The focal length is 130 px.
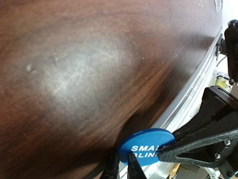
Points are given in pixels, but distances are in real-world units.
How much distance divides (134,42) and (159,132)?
2.46 inches

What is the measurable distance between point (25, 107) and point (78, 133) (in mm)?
31

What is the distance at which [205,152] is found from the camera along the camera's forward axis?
10.1cm

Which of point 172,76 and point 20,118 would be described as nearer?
point 20,118

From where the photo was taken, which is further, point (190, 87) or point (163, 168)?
point (163, 168)

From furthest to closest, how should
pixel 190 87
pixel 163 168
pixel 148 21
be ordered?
1. pixel 163 168
2. pixel 190 87
3. pixel 148 21

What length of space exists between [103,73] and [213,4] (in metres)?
0.363

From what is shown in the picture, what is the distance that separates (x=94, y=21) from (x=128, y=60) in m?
0.030

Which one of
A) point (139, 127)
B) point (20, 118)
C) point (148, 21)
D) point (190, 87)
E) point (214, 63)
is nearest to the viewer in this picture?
point (20, 118)

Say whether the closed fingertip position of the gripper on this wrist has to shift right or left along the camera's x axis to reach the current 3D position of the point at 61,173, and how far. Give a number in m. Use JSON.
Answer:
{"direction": "left", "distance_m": 0.038}

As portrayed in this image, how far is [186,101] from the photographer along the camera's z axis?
0.196 meters

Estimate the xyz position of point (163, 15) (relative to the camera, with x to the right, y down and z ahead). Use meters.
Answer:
(0.031, -0.058, 0.079)

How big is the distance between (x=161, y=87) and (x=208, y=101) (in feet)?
0.177

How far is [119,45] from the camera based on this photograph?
0.061 metres

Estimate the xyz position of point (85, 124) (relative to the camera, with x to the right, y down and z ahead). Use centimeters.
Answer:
(-1.9, 1.6, 6.2)

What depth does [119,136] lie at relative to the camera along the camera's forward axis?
0.088 meters

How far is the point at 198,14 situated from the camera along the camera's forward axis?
5.29 inches

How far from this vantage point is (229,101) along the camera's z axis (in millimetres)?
96

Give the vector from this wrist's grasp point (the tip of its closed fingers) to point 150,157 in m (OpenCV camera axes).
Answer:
(0.024, 0.002, 0.004)

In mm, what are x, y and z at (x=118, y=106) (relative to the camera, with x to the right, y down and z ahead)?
(-2, 8, 76)

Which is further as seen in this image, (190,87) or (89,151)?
(190,87)

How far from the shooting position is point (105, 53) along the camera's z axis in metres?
0.057

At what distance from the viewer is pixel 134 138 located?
8.3 cm

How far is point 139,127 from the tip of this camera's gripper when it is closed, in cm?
2.9

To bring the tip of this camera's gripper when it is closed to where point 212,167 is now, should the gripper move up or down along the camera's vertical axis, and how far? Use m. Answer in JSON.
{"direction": "down", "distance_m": 0.027}

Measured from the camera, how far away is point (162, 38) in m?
0.086

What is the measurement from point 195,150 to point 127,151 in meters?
0.069
